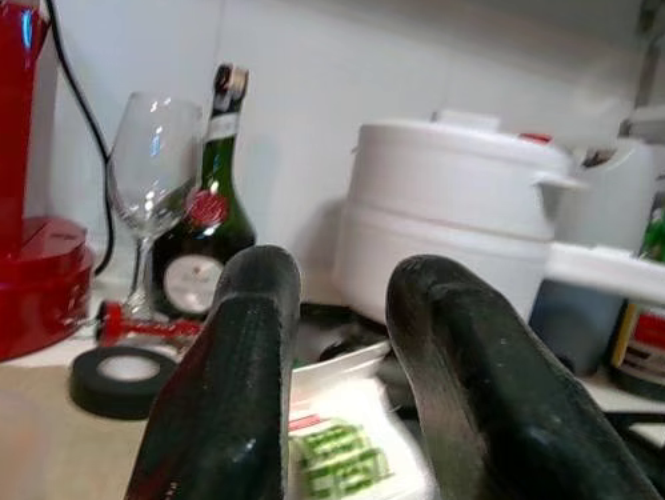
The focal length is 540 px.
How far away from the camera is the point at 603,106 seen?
2.622ft

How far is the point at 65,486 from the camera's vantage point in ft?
0.774

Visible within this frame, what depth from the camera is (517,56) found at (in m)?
0.741

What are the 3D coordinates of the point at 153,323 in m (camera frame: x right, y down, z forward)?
(-0.145, 0.059, 0.431)

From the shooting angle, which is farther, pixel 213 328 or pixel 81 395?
pixel 81 395

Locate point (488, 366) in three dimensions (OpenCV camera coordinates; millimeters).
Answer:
(18, 14, 65)

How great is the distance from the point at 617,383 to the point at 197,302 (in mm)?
435

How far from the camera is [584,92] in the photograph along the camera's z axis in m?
0.786

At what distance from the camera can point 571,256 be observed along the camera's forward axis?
474 millimetres

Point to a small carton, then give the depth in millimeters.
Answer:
(355, 487), 150 millimeters

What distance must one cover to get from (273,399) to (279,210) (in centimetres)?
56.8

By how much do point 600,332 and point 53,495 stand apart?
518 millimetres

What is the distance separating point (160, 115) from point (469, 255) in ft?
0.897

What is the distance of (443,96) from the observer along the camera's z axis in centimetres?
70.0

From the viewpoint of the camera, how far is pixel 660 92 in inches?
32.37

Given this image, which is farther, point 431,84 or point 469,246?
point 431,84

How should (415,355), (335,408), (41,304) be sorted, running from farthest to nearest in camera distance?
1. (41,304)
2. (335,408)
3. (415,355)

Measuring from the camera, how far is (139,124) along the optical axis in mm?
431
